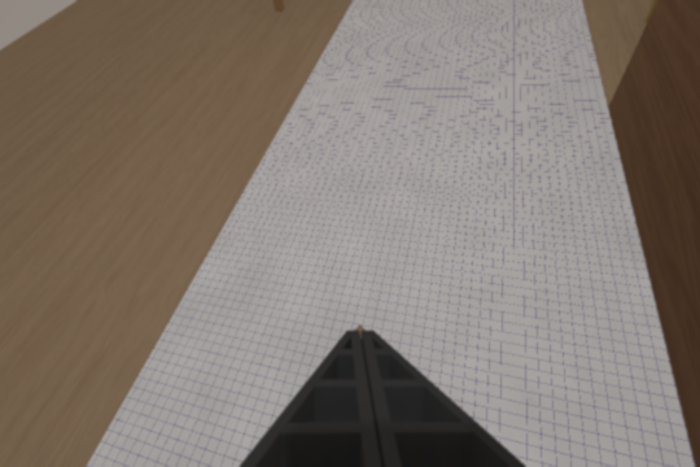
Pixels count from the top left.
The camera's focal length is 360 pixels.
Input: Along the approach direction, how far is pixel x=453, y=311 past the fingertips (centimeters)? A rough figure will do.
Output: 23 cm or so.
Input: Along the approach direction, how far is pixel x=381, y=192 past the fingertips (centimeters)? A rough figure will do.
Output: 38 cm or so.
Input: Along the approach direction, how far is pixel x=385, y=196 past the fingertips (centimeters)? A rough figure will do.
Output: 37 cm or so.
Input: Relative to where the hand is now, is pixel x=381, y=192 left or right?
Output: Right, as far as I can tell.
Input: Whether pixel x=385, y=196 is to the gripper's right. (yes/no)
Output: Yes.
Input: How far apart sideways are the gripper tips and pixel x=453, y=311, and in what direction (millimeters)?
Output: It's 115 mm to the right.
